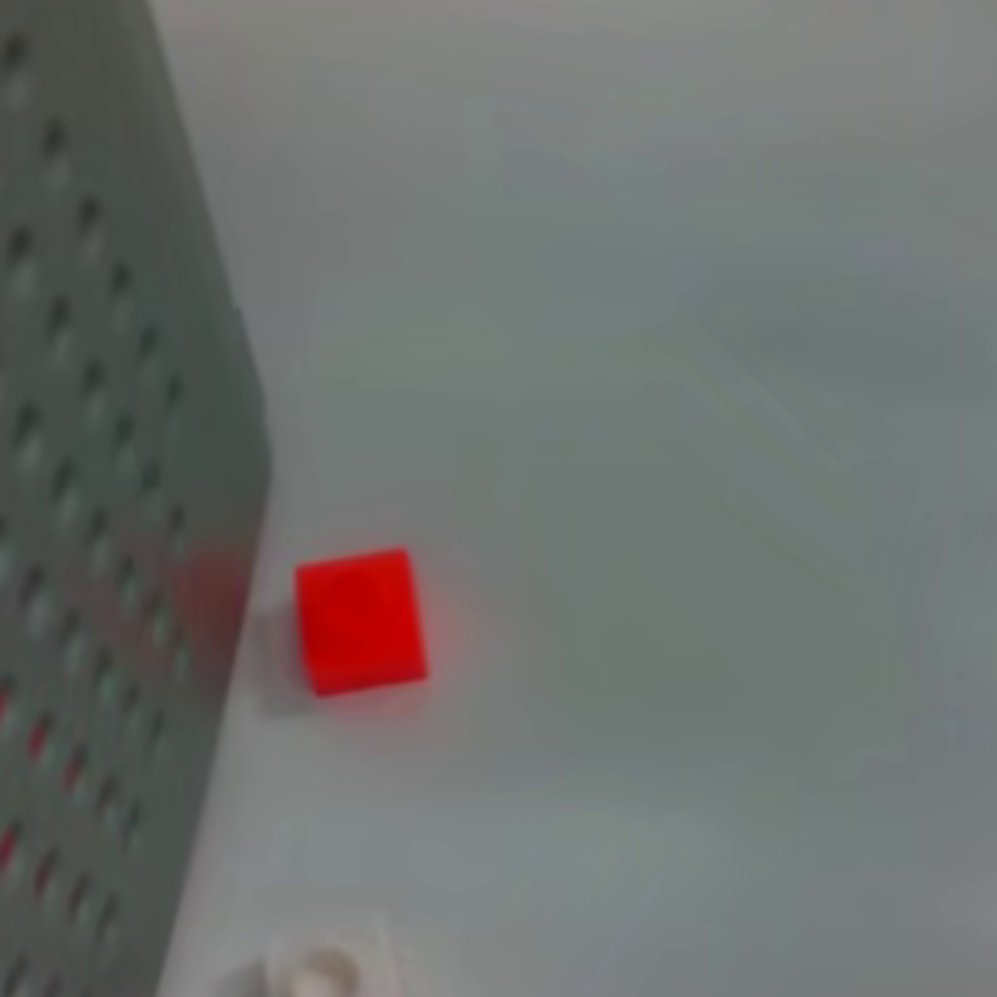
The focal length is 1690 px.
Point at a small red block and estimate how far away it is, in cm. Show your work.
Pixel: (356, 601)
Edges: (349, 560), (369, 686)
Span in pixels = √((369 − 349)² + (686 − 560)²) = 128 px
Actual span ≈ 1.7 cm
Distance = focal length × actual span / span in pixels = 1690 × 1.7 / 128 = 22.4 cm
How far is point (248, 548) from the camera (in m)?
0.221
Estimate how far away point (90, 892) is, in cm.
17.3
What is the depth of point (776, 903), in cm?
21.4
